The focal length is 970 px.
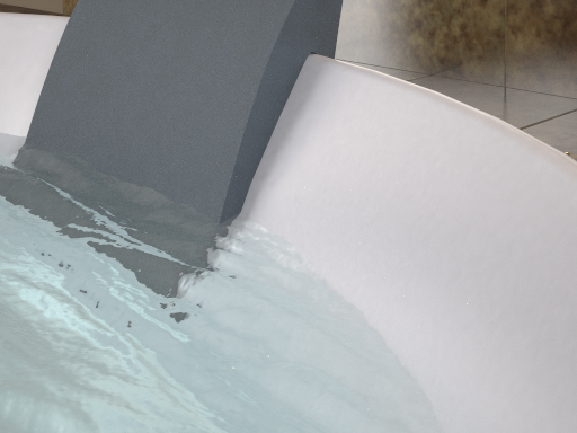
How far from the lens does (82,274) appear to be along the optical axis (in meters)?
0.73

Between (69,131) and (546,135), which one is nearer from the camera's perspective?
(69,131)

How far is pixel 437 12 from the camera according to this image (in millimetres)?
1754

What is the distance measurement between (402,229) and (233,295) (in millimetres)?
122

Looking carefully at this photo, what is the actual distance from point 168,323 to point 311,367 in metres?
0.11

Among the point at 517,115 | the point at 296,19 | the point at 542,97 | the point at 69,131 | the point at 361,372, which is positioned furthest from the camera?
the point at 542,97

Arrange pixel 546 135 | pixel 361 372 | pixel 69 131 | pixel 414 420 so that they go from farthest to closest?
1. pixel 546 135
2. pixel 69 131
3. pixel 361 372
4. pixel 414 420

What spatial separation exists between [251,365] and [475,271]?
0.14 m

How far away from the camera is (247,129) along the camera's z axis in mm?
829

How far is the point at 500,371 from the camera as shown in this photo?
1.65 ft

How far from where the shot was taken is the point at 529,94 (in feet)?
5.38

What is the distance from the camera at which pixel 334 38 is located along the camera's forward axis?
2.88 feet

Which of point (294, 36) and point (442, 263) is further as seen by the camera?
point (294, 36)

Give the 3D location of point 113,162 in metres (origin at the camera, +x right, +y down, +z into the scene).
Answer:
(-0.17, -0.05, 0.96)

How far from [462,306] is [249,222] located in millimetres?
293

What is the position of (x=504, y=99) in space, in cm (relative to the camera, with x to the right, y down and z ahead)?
(35, -19, 160)

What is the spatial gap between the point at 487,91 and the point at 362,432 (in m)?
1.20

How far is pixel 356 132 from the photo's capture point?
2.49ft

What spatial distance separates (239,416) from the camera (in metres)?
0.55

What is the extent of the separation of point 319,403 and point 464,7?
1.26 metres

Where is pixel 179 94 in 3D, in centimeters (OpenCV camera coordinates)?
(-10, -11, 91)

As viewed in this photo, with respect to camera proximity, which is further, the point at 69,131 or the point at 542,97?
the point at 542,97

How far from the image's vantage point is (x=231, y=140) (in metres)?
0.84
